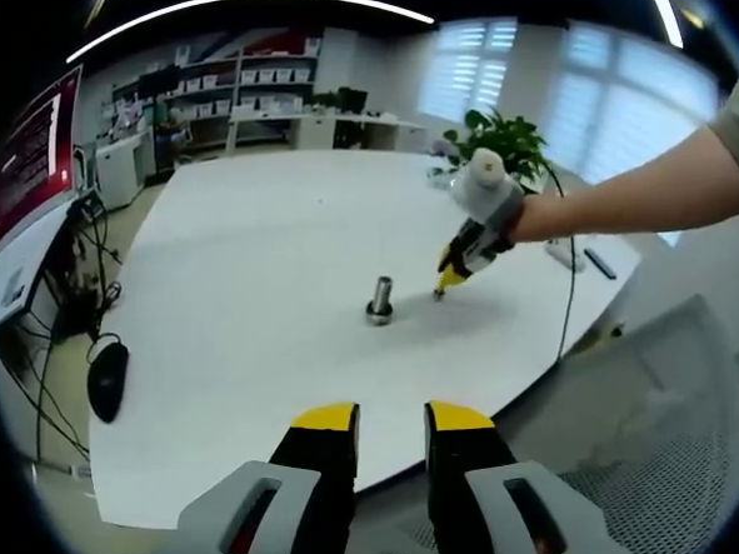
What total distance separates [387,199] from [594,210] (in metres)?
0.566

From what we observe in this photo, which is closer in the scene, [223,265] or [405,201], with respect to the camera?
[223,265]

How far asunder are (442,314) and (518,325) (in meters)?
0.140

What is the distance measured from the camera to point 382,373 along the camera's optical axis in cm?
29.7

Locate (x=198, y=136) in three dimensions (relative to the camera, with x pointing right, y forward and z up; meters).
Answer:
(-3.404, 3.848, 2.745)

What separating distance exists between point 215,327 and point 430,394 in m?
0.289

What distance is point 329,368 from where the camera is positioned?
0.960ft

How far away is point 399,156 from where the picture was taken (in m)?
1.203

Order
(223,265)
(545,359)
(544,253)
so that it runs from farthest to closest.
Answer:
(544,253) → (223,265) → (545,359)

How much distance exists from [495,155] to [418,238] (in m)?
0.333

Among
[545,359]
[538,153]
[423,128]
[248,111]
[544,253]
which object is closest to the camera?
[545,359]

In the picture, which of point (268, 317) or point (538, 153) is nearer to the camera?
point (268, 317)

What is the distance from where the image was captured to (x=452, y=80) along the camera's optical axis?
2.911 meters

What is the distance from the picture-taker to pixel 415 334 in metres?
0.350

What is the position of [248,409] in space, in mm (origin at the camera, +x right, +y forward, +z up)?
(-131, 234, -138)

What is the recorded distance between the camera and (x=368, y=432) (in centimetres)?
23.7

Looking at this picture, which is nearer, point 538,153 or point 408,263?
point 408,263

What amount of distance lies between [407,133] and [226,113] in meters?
3.581

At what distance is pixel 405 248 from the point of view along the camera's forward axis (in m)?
0.523

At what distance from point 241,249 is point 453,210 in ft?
1.889

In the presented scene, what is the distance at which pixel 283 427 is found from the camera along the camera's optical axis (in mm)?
227

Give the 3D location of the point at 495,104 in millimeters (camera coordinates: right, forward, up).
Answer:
(1466, 2426, 2108)

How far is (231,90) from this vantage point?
3629 mm
